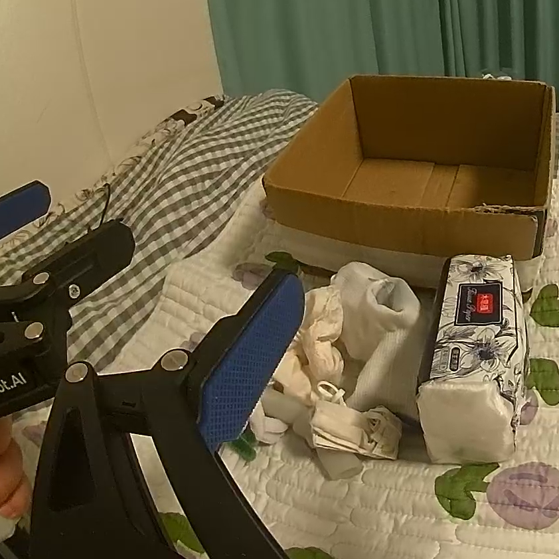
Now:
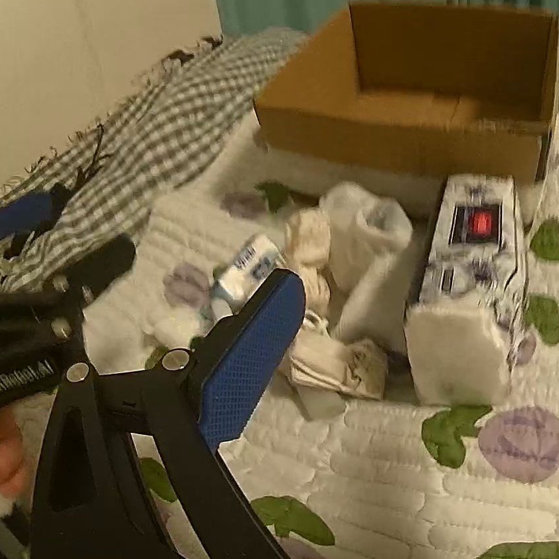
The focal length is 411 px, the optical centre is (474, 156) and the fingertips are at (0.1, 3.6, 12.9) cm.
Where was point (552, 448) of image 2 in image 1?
[554, 499]
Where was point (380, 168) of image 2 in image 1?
[385, 248]
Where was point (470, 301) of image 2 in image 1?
[475, 377]
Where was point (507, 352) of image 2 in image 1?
[511, 418]
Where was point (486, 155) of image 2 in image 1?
[485, 234]
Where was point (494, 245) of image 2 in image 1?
[496, 324]
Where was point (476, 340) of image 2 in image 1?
[482, 410]
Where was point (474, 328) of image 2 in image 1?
[480, 400]
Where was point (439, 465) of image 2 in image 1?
[452, 517]
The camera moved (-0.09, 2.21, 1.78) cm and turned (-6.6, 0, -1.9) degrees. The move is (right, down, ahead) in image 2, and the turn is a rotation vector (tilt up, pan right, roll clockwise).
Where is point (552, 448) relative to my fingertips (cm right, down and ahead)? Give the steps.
Match in image 1: (554, 499)
Lens distortion: too large to triangulate
Estimated depth: about 16.4 cm
Right of the camera: about 3.9 cm
Down from the camera: about 14.6 cm
Offset = (right, down, depth) - fingertips = (3.9, 14.6, 16.4) - (0.1, 3.6, 12.9) = (3.8, 11.0, 3.5) cm
Between the fingers? no
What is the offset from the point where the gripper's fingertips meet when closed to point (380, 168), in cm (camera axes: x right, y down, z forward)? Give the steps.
Match in image 1: (385, 248)
Lens distortion: too large to triangulate
Estimated depth: about 28.0 cm
Right of the camera: about -6.6 cm
Down from the camera: about 0.9 cm
Offset = (right, down, depth) - fingertips = (-6.6, 0.9, 28.0) - (0.1, 3.6, 12.9) = (-6.7, -2.7, 15.1) cm
Between the fingers? no
